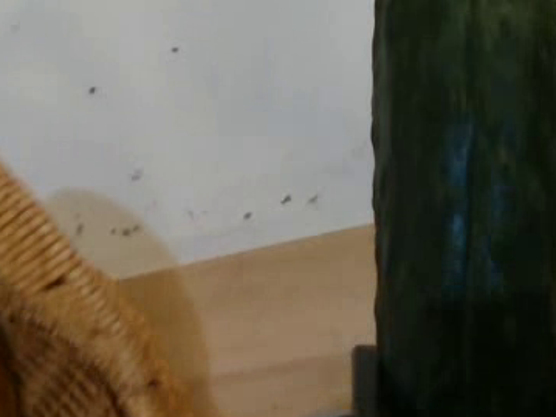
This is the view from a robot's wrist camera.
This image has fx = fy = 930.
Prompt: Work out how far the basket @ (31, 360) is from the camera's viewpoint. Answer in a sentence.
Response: The basket @ (31, 360) sits 14.9 inches from the camera.

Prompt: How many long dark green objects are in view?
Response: There is one long dark green object.

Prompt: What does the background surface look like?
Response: White with dark specks, beside a light brown area

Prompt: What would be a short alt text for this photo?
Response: Close-up of a dark green cucumber and woven wicker

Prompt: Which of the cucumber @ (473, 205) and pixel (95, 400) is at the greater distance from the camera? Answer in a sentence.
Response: In this photo, of the cucumber @ (473, 205) and pixel (95, 400), the more distant one is pixel (95, 400).

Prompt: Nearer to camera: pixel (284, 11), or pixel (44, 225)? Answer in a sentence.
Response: Between pixel (284, 11) and pixel (44, 225), the one more in the foreground is pixel (44, 225).

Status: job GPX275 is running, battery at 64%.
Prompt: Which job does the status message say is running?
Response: The job running is GPX275.

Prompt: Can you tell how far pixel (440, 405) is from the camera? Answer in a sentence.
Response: From the viewpoint of this photo, pixel (440, 405) is 5.9 inches away.

